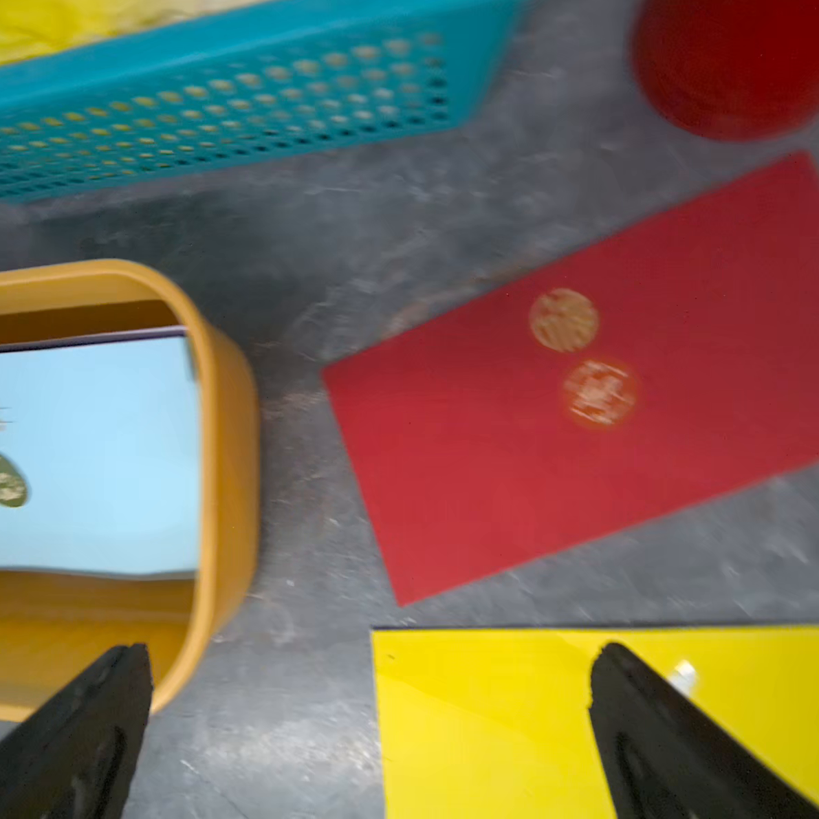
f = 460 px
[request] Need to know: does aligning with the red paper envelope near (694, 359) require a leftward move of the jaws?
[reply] no
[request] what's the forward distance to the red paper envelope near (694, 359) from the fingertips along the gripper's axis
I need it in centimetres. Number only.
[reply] 11.8
